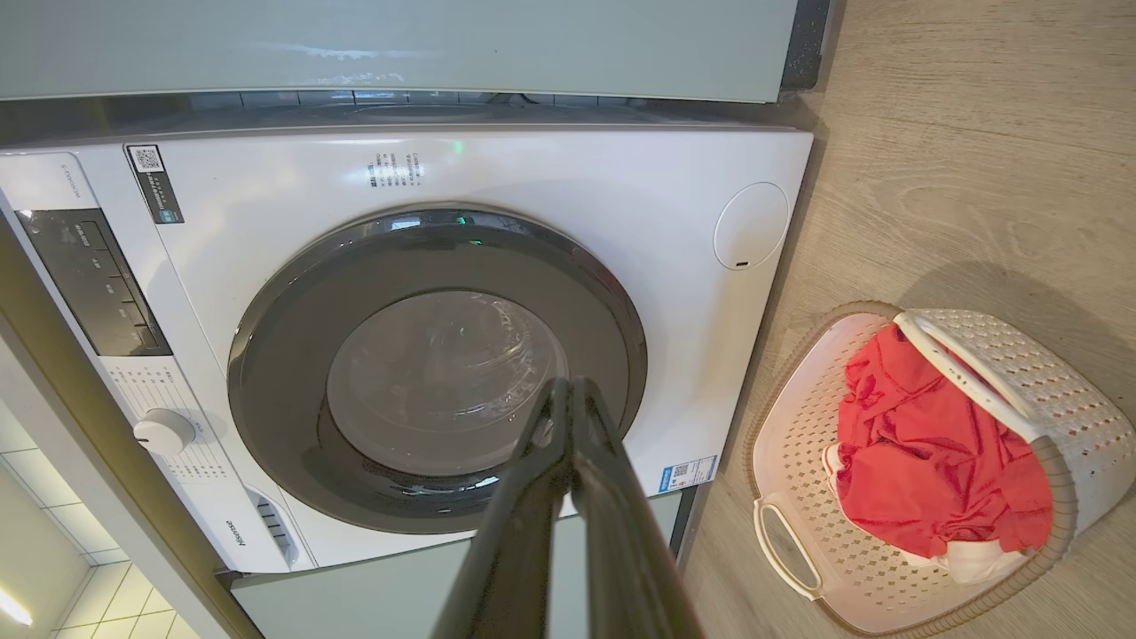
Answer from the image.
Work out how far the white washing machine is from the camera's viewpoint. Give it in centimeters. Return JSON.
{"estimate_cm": 45.2}

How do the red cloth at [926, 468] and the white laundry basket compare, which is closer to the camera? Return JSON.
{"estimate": "white laundry basket"}

